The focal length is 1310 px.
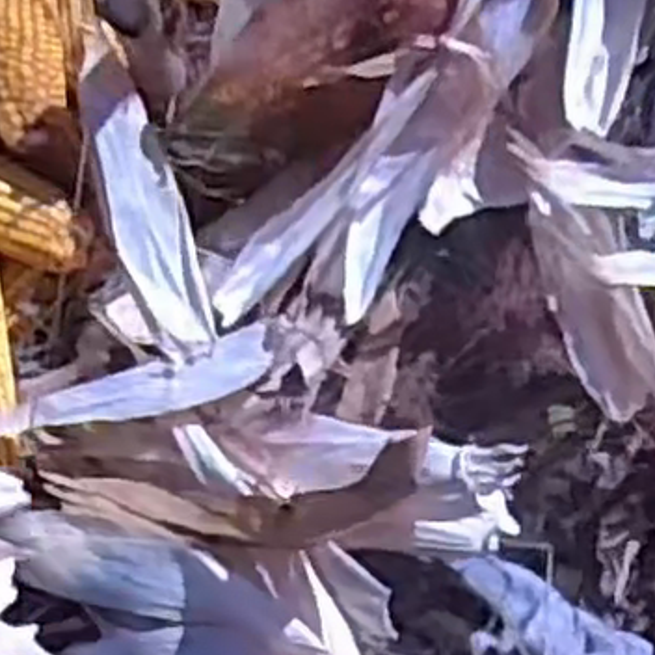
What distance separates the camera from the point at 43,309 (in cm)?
78.2

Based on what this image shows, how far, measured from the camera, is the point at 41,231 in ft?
2.46

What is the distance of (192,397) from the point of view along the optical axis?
733 mm

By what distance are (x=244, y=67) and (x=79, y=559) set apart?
0.979 ft

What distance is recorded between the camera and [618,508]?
2.439 ft

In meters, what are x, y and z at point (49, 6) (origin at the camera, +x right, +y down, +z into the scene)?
(-0.158, -0.182, 0.748)

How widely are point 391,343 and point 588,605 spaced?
7.21 inches

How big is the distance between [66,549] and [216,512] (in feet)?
0.35

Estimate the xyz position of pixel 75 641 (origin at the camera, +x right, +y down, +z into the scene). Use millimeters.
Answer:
(-146, 182, 740)

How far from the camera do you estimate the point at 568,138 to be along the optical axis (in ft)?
2.33

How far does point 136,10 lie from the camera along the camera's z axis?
0.67 metres

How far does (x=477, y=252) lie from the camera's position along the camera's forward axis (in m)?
0.75

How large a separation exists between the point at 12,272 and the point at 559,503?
13.65 inches

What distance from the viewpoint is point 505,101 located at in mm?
733

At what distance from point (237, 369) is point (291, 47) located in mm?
183

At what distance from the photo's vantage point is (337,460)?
2.328ft

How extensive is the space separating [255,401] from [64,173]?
17.1 centimetres

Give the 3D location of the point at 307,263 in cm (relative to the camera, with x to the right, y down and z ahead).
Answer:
(-1.2, -3.6, 75.3)
